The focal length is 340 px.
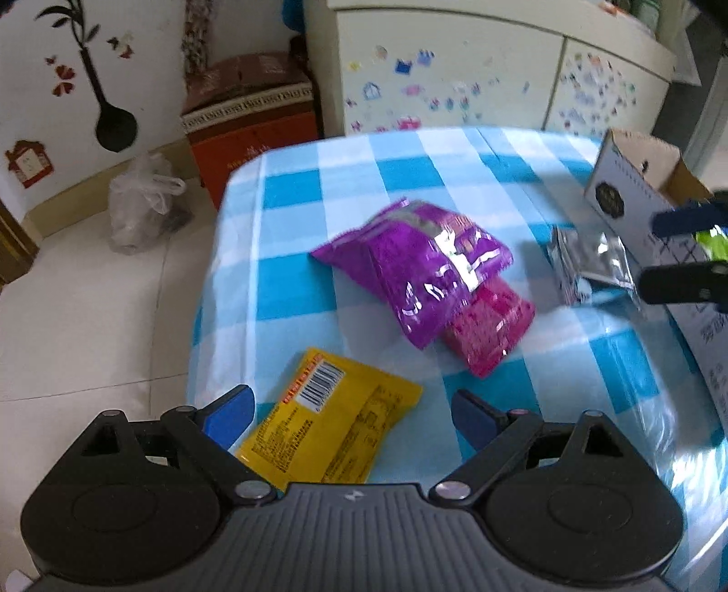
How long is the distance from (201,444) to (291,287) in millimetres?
160

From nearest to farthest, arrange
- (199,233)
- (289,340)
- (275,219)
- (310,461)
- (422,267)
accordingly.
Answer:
1. (310,461)
2. (422,267)
3. (289,340)
4. (275,219)
5. (199,233)

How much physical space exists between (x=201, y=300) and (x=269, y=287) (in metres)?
0.062

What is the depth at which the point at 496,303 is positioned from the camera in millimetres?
193

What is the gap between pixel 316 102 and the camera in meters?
0.460

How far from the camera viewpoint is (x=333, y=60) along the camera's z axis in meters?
0.270

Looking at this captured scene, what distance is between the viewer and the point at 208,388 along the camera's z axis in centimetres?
19.4

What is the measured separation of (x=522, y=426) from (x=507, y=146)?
342mm

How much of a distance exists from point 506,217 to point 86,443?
0.969ft

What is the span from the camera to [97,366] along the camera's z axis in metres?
0.501

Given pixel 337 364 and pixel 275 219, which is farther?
pixel 275 219

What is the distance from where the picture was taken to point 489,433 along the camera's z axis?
0.343 feet

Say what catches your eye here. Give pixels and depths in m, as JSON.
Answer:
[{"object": "pink packet", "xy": [489, 326], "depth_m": 0.186}, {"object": "yellow packet", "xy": [332, 424], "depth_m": 0.162}]

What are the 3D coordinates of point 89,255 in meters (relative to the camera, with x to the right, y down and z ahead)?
(-0.674, -0.147, 0.661)

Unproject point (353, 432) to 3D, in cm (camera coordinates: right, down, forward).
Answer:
(0.0, 5.9, 15.9)

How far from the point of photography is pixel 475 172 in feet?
0.947

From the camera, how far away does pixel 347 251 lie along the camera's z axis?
21.2 cm

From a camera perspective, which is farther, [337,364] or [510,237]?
[510,237]
